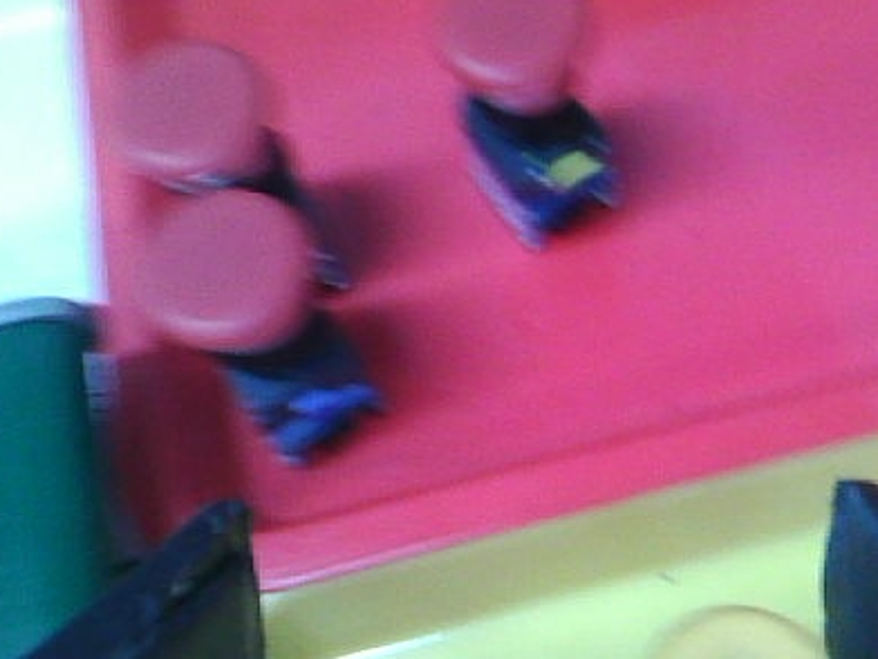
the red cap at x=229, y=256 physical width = 36 millimeters
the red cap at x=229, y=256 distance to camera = 236 millimeters
